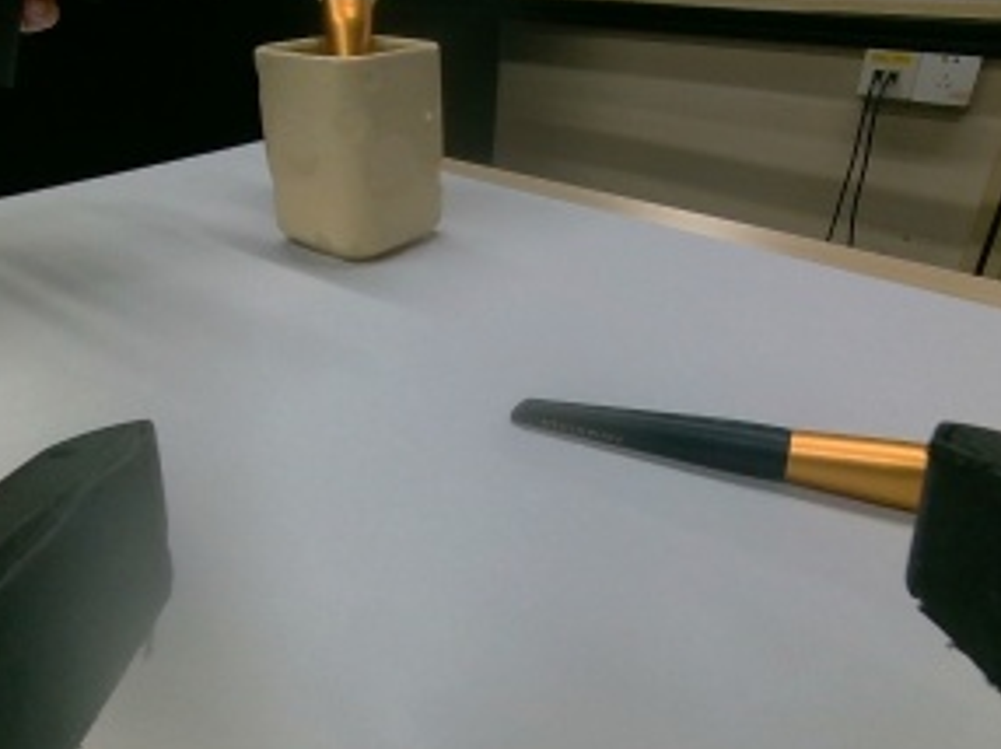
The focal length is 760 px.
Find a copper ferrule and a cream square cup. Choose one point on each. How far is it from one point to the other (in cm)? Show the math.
Copper ferrule: at (869, 470), depth ≈ 24.0 cm
Cream square cup: at (351, 124), depth ≈ 38.7 cm
Difference in the image plane ≈ 24.7 cm
Depth difference = 38.7 - 24.0 = 14.7 cm
Distance = sqrt(difference in the image plane^2 + depth difference^2) = sqrt(24.7^2 + 14.7^2) = 28.7 cm
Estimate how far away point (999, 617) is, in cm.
7.7
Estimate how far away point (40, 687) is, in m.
0.066
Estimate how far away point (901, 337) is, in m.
0.347
